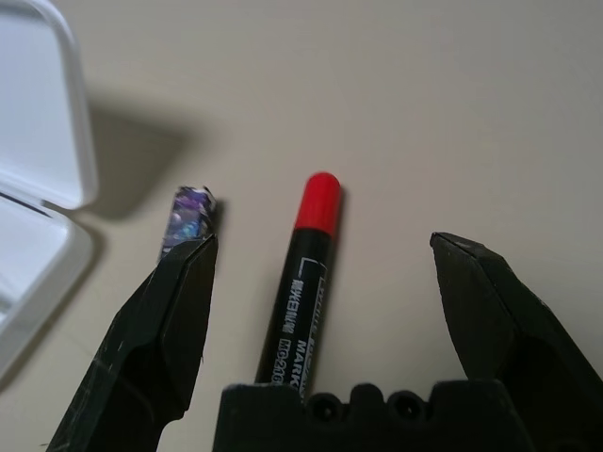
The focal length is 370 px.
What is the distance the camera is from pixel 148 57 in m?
0.245

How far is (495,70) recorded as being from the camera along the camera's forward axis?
0.197 metres

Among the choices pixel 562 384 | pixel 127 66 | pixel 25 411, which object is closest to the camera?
pixel 562 384

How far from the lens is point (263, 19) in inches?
9.84

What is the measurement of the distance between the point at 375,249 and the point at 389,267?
0.033 ft

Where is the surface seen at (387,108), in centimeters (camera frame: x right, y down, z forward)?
(4.8, -6.2, 19.3)

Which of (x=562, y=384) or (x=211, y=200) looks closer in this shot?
(x=562, y=384)

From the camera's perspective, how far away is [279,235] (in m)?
0.165

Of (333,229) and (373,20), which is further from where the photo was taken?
(373,20)

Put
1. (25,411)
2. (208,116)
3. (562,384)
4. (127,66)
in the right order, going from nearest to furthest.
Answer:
(562,384) < (25,411) < (208,116) < (127,66)

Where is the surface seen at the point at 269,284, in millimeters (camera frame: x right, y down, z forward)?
(-11, 24, 154)

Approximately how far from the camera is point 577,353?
0.070 metres

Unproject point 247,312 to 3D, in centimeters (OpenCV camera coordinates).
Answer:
(-1.9, 3.4, 15.0)

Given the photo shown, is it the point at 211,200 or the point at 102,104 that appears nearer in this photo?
the point at 211,200

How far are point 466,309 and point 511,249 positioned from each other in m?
0.065

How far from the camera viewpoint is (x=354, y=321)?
0.141 metres

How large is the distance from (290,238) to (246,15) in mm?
184

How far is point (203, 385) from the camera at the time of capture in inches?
5.44

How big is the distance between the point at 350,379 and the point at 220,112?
0.512ft

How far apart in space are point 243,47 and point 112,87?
8.7 cm

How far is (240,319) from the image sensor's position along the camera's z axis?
0.149 meters

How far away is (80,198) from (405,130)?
154mm

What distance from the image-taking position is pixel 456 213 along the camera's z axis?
0.158 meters
